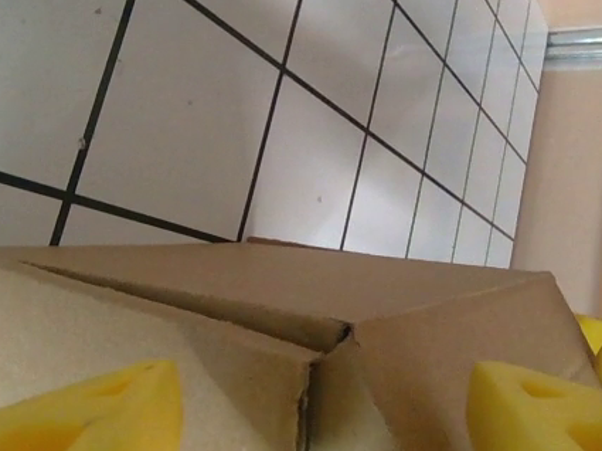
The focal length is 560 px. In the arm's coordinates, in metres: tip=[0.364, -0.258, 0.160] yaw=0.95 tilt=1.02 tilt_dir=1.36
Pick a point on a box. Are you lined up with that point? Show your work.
Box: pixel (326, 362)
Spot straight below the gripper: (315, 384)
Offset right in the picture ≈ 0.001 m
Offset up in the picture ≈ 0.004 m
Picture right, in the arm's axes = (cos(yaw), sin(yaw)) = (cos(0.95), sin(0.95)) = (0.582, 0.813)
Picture up, in the arm's axes = (-sin(yaw), cos(yaw)) = (-0.813, 0.582)
Move = offset right * picture right + offset up * picture up = 0.001 * (0.582, 0.813) + 0.004 * (-0.813, 0.582) = (-0.003, 0.003) m
Target = tip + move = (0.364, -0.258) + (-0.003, 0.003) = (0.361, -0.255) m
Distance to move = sqrt((-0.003)^2 + 0.003^2) = 0.004 m
Lined up (within 0.02 m)? 0.004 < 0.02, so yes
